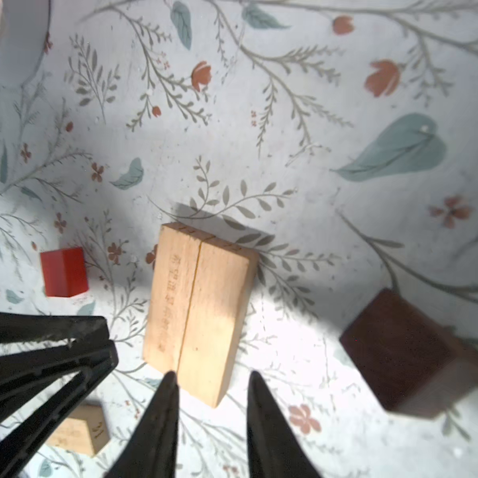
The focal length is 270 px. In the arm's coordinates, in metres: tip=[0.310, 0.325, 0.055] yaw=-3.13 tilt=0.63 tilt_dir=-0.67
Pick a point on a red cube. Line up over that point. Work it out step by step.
Red cube: at (63, 271)
Spot straight below the gripper: (254, 335)
Offset right in the picture ≈ -0.126 m
Offset up in the picture ≈ 0.020 m
Picture right, in the arm's axes = (cos(yaw), sin(yaw)) = (cos(-3.13), sin(-3.13)) = (-1.000, -0.012)
Picture up, in the arm's axes = (-sin(yaw), cos(yaw)) = (0.012, -1.000)
Move = offset right · picture right + offset up · picture up = -0.126 · (-1.000, -0.012) + 0.020 · (0.012, -1.000) = (0.126, -0.018) m
Goal = tip + move = (0.310, 0.325) + (0.126, -0.018) = (0.436, 0.307) m
Length of the move = √(0.126² + (-0.018)²) = 0.127 m
Already lined up (within 0.02 m)? 0.127 ≥ 0.02, so no
